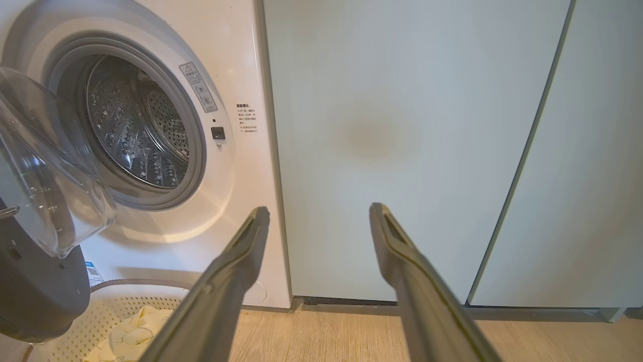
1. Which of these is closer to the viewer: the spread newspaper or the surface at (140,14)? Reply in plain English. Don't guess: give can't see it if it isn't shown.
can't see it
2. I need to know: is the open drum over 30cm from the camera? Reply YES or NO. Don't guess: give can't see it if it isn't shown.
YES
